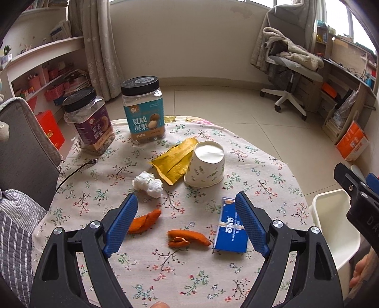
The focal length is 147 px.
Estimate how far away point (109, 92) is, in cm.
114.7
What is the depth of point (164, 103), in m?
1.140
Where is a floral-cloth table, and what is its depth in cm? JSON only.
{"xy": [166, 272], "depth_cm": 17.5}
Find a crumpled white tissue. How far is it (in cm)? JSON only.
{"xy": [148, 184], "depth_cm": 25.8}
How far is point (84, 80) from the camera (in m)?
0.959
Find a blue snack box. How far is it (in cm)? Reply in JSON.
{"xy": [231, 233], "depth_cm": 20.4}
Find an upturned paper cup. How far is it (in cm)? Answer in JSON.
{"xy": [206, 164], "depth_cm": 23.6}
